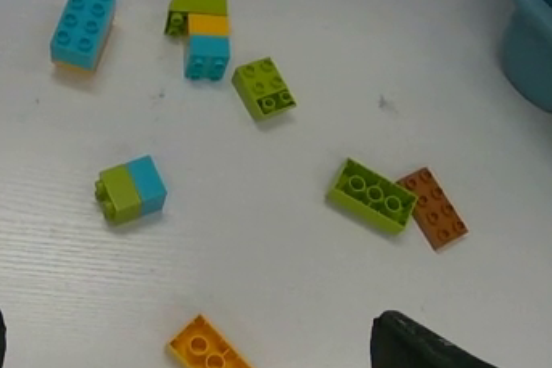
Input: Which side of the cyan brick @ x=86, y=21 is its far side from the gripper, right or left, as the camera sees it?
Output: left
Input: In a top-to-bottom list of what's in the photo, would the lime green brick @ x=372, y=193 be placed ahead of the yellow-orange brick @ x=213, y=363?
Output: yes
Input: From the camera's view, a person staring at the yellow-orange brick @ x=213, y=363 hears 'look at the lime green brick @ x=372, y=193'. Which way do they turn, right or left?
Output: right
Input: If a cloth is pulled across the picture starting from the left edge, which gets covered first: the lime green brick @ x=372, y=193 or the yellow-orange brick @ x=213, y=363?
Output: the yellow-orange brick
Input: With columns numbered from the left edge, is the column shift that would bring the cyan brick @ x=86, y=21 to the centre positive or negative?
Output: positive
